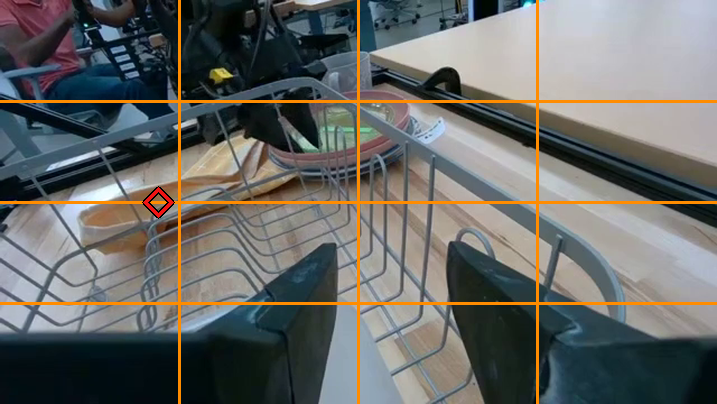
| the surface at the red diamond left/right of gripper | left |
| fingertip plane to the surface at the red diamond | 31.1 cm |
